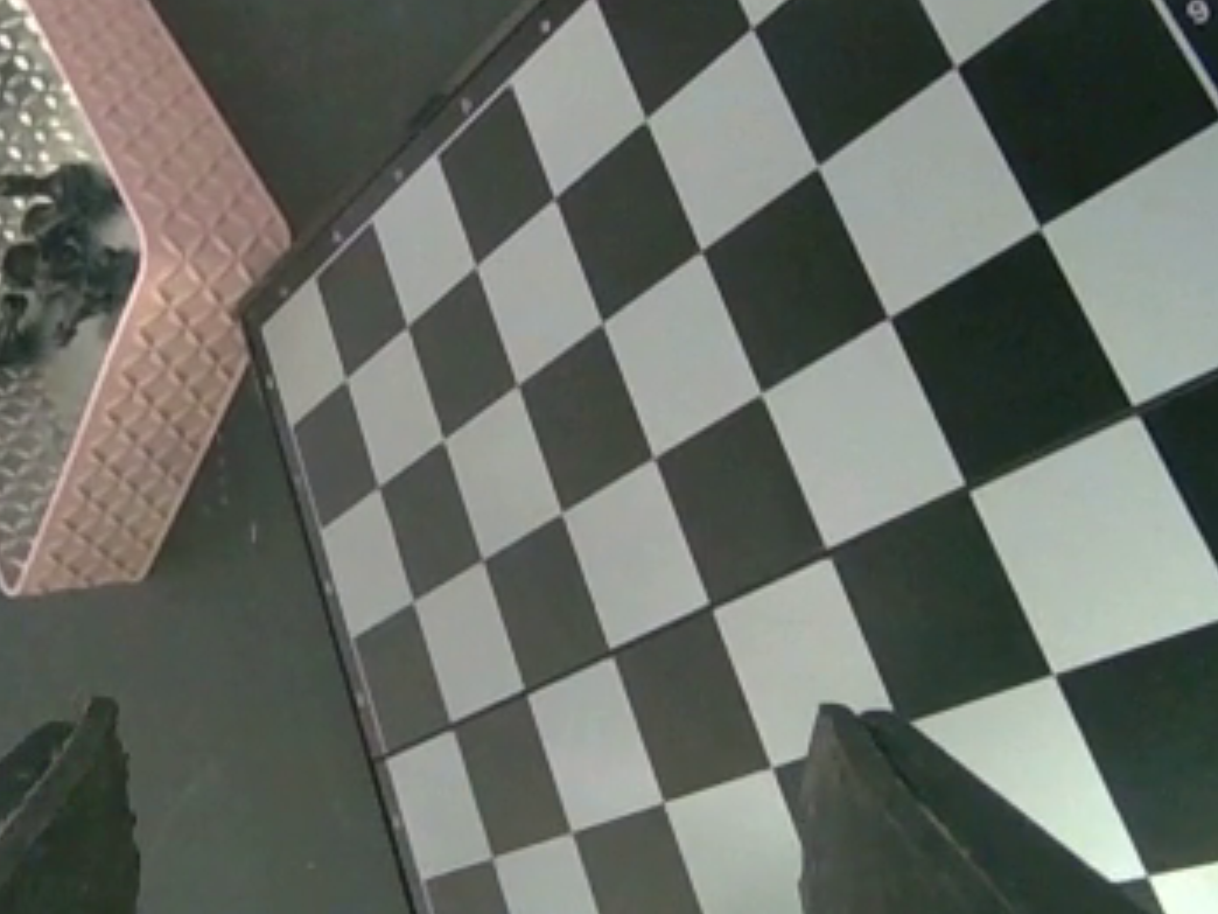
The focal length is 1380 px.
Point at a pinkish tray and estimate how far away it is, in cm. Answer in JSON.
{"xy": [78, 449], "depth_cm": 43.8}
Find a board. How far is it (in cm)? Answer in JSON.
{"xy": [911, 299], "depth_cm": 23.8}
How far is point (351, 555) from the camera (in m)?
0.374
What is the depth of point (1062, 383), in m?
0.216
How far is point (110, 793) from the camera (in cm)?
9.0
